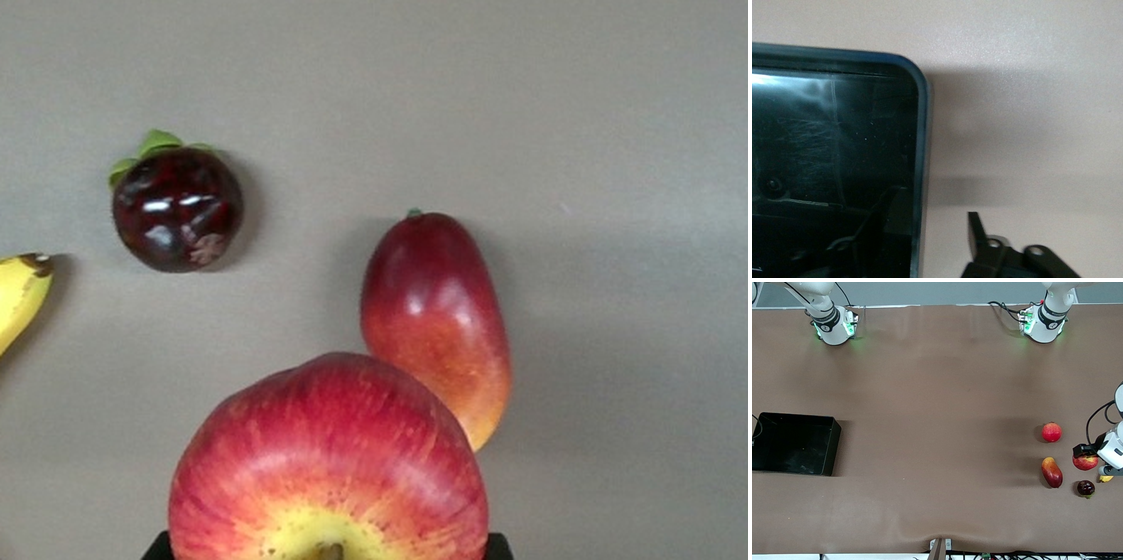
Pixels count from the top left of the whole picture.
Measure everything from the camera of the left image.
Width-wise, the dark maroon round fruit located at <176, 206> comes in at 58 mm.
In camera coordinates, the dark maroon round fruit located at <176, 206> has a depth of 292 mm.
